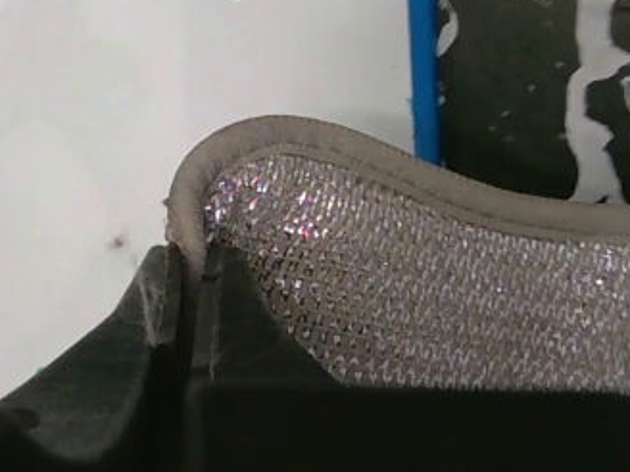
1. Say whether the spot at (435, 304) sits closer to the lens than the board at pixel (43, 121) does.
Yep
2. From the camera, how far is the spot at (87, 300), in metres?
0.274 m
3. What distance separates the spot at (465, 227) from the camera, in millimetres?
151 mm
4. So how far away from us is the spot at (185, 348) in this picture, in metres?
0.098 m
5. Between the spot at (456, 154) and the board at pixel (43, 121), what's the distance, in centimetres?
13.8 cm
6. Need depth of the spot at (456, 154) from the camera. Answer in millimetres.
207 mm
